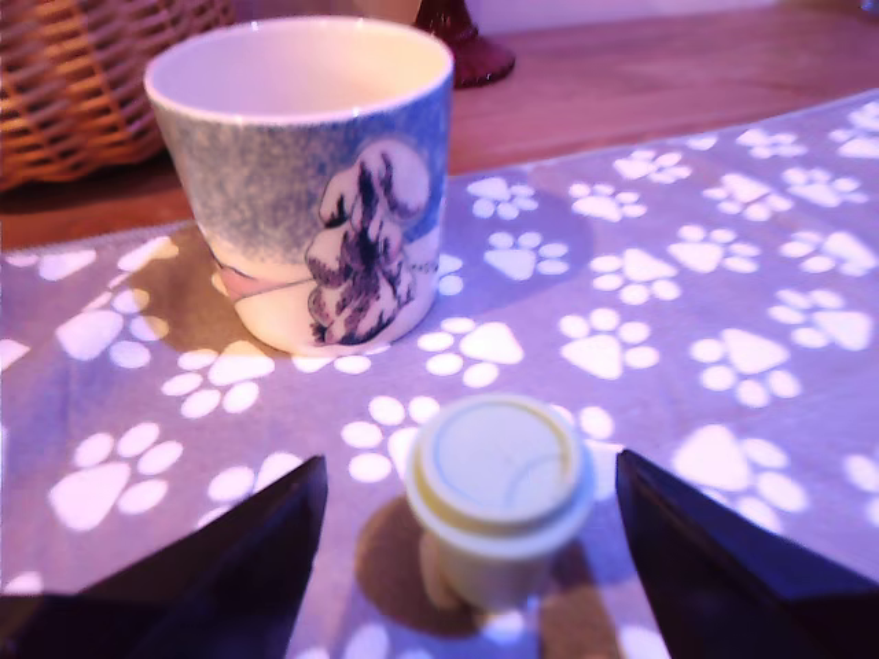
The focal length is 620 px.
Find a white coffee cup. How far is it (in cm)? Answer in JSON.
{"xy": [499, 472], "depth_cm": 11.2}
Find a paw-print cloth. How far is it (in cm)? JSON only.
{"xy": [676, 291], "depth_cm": 22.0}
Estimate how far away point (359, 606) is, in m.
0.136
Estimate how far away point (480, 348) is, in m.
0.199
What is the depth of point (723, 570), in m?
0.084
